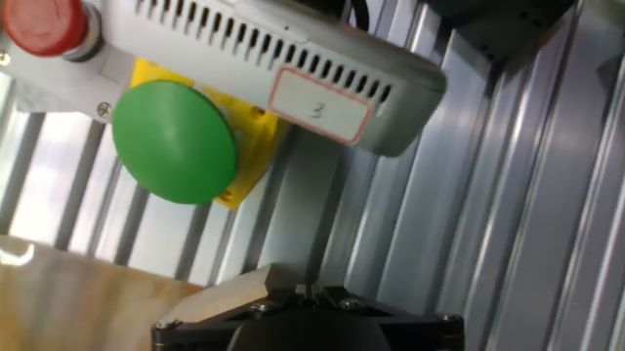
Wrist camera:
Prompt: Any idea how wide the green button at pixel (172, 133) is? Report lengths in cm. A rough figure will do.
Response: Somewhere near 6 cm.

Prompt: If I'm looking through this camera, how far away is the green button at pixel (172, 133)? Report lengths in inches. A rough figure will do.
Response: Estimated at 7 in.

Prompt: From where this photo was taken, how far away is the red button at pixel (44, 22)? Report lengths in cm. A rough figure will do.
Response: 19 cm from the camera.

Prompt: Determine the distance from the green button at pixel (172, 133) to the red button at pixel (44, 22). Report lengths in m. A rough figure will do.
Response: That's roughly 0.07 m.

